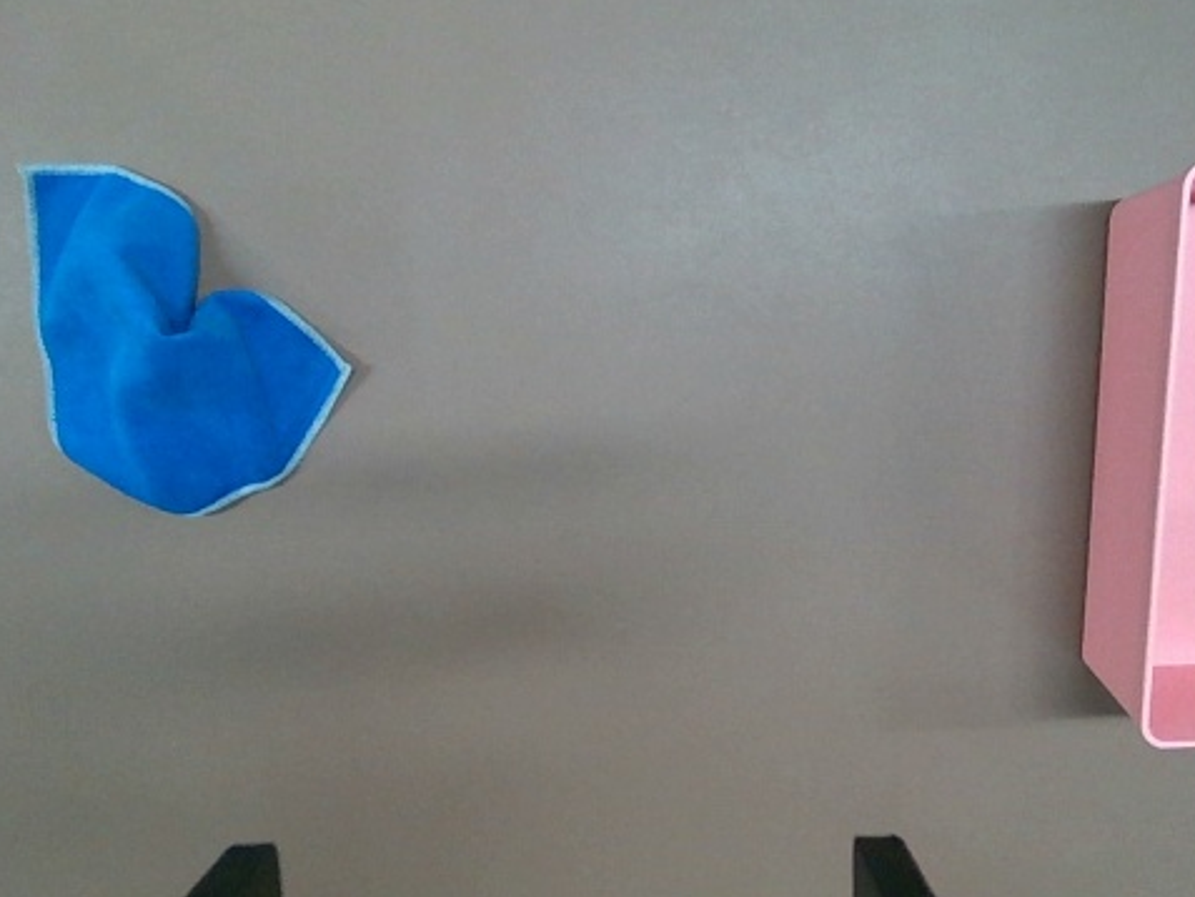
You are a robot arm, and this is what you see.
In this wrist photo, which way must the blue cloth seen at (189,402) be shifted sideways to sit at the horizontal centre?
Answer:
right
is the blue cloth seen at (189,402) less than 300 mm across
Write 1 for yes and 0 for no.
Answer:
1
